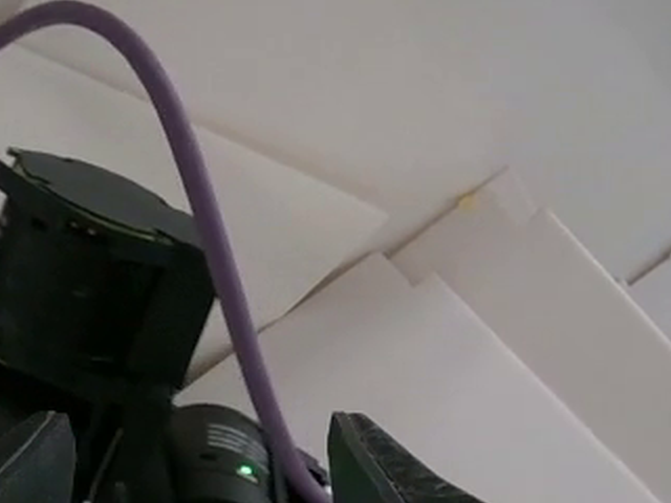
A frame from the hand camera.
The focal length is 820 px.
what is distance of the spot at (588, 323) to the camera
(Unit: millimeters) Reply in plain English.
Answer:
I'd say 1032 millimeters.
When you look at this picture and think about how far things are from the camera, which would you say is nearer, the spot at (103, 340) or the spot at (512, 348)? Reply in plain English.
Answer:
That would be the spot at (103, 340).
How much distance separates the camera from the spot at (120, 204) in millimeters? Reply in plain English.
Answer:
I'd estimate 243 millimeters.
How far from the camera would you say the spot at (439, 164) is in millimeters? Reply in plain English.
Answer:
About 1038 millimeters.
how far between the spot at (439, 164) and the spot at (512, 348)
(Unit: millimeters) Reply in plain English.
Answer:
Estimated: 244 millimeters.
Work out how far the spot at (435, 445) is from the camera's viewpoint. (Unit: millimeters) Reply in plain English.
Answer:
About 980 millimeters from the camera.
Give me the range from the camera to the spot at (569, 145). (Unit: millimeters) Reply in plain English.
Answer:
Maybe 1143 millimeters.
